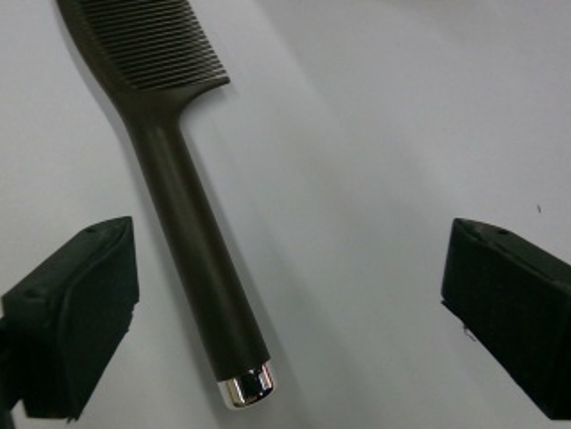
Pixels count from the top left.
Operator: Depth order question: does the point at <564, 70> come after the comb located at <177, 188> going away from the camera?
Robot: Yes
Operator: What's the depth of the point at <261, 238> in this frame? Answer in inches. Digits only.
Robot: 5.9
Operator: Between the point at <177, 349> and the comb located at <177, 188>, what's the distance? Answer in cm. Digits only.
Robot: 5.8
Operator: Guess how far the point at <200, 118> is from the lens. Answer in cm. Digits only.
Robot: 15.7
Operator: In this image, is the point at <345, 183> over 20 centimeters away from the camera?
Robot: No
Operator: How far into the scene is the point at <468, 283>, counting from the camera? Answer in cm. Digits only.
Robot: 9.1
